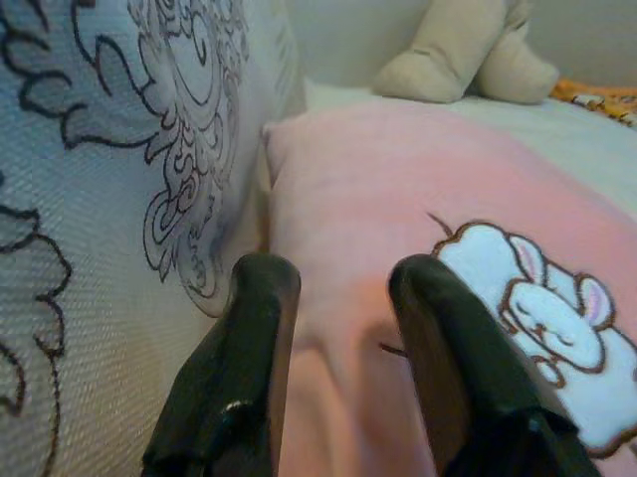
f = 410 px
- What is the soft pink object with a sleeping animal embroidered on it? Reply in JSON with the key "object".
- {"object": "pillow"}
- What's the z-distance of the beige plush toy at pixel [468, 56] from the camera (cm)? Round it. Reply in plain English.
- Seen from the camera, the beige plush toy at pixel [468, 56] lies at a depth of 99 cm.
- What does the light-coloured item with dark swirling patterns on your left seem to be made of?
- It seems to be made of woven fabric with dark stitched patterns.
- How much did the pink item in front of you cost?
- I can't tell its price from the photo.
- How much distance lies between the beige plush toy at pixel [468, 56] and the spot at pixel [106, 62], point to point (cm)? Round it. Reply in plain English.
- The vector from the beige plush toy at pixel [468, 56] to the spot at pixel [106, 62] has a length of 107 cm.
